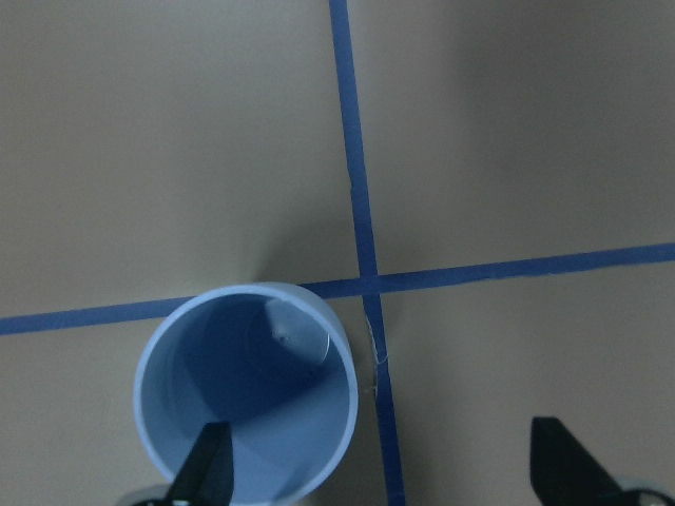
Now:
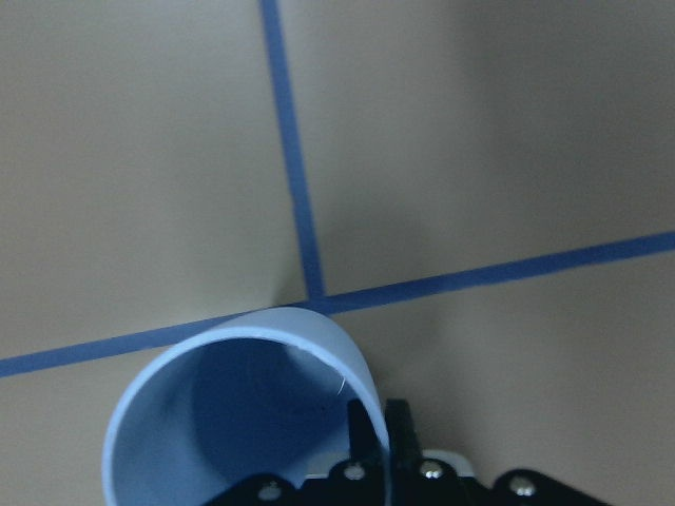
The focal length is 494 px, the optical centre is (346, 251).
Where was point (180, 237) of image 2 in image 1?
[203, 206]
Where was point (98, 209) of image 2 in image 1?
[130, 176]
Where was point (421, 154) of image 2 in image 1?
[422, 145]
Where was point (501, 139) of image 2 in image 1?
[493, 137]
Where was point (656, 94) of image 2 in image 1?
[626, 107]
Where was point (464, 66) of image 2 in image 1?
[464, 72]
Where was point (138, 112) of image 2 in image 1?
[173, 91]
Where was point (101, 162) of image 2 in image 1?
[136, 135]
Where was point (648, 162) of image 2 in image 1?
[617, 165]
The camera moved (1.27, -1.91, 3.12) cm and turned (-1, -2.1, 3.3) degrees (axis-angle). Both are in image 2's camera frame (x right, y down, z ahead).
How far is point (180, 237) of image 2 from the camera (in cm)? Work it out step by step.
Same point in image 1: (203, 206)
Lens distortion: small
Corrected for the turn = (203, 206) rotated by (1, 2.1, -3.3) degrees = (220, 206)
Disparity in x = 220 - 180 = 40 px
Pixels from centre = 220 - 346 = -126 px
Depth = (focal length × move right - pixels from centre × move ahead) / disparity = (494 × 1.27 - (-126) × 3.12) / 40 = (627.38 - (-393.12)) / 40 = 1020.5 / 40 = 25.5 cm
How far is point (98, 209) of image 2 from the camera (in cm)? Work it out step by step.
Same point in image 1: (130, 176)
Lens distortion: small
Corrected for the turn = (130, 176) rotated by (1, 2.1, -3.3) degrees = (147, 180)
Disparity in x = 147 - 98 = 49 px
Pixels from centre = 147 - 346 = -199 px
Depth = (focal length × move right - pixels from centre × move ahead) / disparity = (494 × 1.27 - (-199) × 3.12) / 49 = (627.38 - (-620.88)) / 49 = 1248.26 / 49 = 25.5 cm
